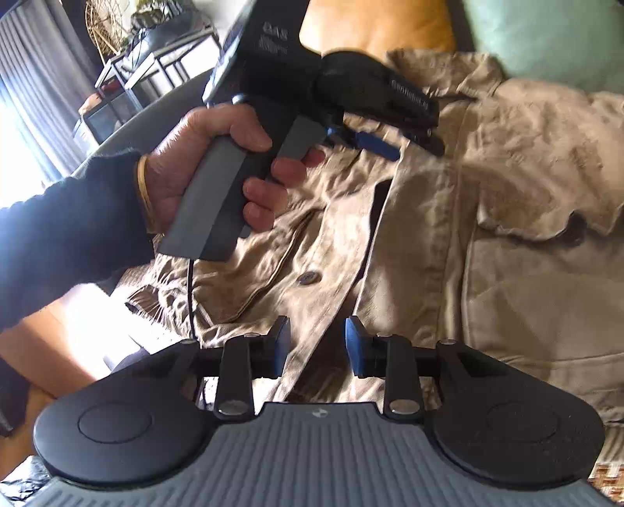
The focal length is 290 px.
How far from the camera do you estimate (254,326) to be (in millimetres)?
193

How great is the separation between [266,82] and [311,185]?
19.4cm

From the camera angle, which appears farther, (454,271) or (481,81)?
(481,81)

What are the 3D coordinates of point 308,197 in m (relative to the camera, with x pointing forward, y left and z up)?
(0.321, 0.010, 0.064)

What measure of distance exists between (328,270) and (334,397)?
0.091 m

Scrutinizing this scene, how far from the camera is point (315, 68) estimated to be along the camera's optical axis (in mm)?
136

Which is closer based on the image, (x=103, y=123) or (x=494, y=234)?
(x=494, y=234)

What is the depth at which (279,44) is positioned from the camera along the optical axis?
0.409 feet

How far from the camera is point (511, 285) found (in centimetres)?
14.0

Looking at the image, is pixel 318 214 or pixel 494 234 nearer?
pixel 494 234

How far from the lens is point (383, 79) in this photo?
139mm

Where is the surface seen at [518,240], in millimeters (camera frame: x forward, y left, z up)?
(168, -139, 10)

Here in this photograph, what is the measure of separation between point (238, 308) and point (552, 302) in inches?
8.24

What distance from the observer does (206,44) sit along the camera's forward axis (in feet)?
2.803

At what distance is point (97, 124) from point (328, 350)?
4.963ft

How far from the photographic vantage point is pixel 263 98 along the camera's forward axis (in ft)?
0.481

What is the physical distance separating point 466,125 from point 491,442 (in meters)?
0.355

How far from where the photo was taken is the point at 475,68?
0.383m

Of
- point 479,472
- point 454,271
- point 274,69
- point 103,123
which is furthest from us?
point 103,123

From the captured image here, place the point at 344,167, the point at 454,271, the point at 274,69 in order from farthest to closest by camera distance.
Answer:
the point at 344,167
the point at 454,271
the point at 274,69

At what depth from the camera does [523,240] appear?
0.548 feet

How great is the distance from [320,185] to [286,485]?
1.011ft

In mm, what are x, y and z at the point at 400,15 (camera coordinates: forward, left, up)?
(394, -155, 448)
